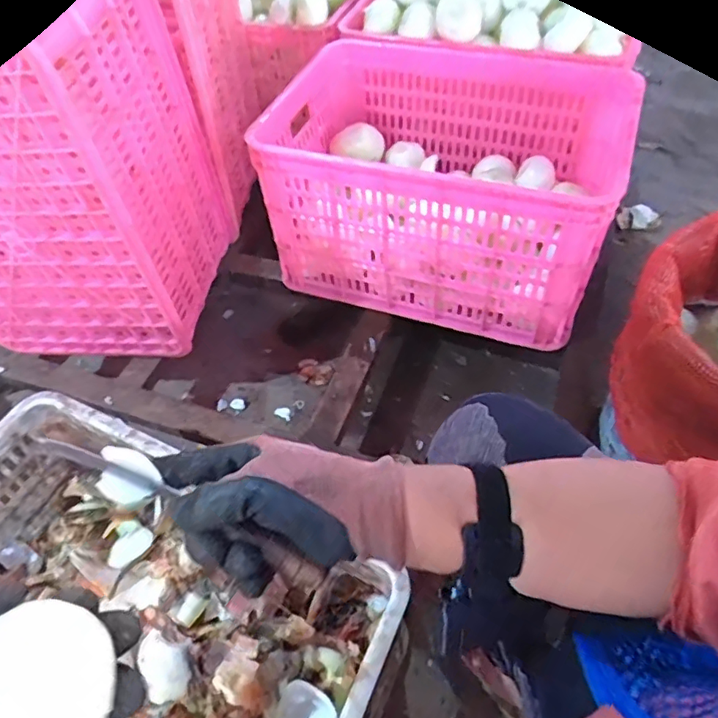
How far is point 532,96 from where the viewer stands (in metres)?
0.952

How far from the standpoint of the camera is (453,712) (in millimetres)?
691

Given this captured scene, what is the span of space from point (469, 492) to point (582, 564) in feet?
0.253

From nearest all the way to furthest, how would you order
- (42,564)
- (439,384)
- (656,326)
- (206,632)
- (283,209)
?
(206,632) → (656,326) → (42,564) → (283,209) → (439,384)

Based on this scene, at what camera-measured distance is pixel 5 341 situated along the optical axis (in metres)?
0.910

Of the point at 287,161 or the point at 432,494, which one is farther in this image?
the point at 287,161

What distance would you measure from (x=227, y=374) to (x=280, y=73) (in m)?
0.597

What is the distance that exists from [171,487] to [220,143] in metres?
0.744

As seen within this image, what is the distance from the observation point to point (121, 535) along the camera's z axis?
720 millimetres

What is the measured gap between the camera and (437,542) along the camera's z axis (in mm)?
333

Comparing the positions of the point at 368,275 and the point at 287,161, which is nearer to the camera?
the point at 287,161

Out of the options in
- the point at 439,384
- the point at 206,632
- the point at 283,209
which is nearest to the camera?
the point at 206,632

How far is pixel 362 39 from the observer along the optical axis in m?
0.948

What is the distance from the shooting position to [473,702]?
2.266ft

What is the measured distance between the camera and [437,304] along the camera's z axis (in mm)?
936

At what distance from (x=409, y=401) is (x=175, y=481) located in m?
0.690

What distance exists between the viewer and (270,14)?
1.018 m

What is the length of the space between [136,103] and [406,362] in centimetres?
58.1

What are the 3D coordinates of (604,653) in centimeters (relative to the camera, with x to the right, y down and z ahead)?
(14.6, 17.5, 33.2)

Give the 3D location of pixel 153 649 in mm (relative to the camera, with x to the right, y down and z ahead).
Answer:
(-186, 263, 506)

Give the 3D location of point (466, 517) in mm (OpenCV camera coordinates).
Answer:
(63, 94, 329)

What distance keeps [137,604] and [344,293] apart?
58.7cm

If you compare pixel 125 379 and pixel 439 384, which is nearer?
pixel 125 379
